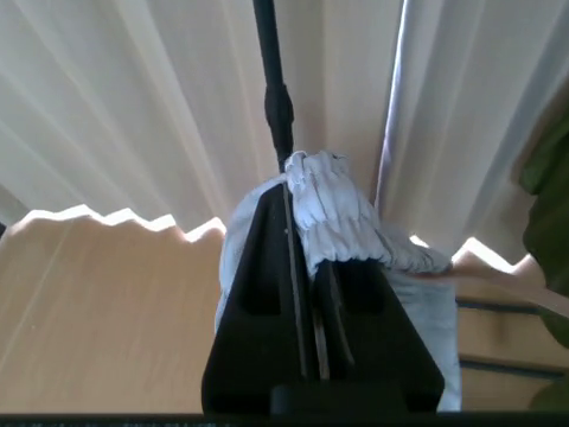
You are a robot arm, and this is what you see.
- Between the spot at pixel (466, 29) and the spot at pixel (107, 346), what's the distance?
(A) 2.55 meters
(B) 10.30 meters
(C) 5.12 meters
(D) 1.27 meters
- (D)
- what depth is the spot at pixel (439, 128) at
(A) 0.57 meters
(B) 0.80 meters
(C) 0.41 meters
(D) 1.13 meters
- (B)
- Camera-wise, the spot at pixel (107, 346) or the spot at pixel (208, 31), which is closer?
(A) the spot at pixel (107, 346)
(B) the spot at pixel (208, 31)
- (B)
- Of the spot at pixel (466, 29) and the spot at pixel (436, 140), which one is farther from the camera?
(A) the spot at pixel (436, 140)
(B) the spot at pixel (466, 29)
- (A)
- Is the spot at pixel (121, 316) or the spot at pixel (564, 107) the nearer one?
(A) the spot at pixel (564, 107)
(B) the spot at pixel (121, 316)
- (A)
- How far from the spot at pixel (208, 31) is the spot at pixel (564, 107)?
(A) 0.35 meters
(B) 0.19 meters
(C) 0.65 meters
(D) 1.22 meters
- (C)
